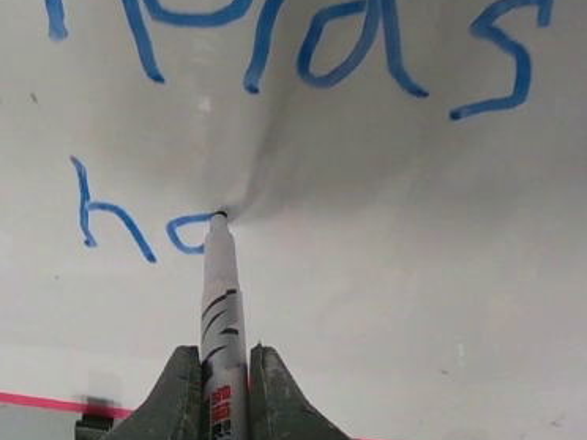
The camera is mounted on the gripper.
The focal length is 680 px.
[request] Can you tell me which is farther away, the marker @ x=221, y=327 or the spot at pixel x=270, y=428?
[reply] the marker @ x=221, y=327
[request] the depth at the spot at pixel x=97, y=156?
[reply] 17.2 centimetres
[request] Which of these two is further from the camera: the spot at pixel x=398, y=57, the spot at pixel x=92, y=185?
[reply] the spot at pixel x=92, y=185
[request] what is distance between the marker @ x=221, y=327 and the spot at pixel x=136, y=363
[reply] 11.5 centimetres
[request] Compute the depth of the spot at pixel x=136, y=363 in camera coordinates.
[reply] 23.7 centimetres
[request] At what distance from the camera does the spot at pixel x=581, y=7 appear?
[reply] 14.5 centimetres
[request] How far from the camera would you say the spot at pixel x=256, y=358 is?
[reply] 12.8 centimetres
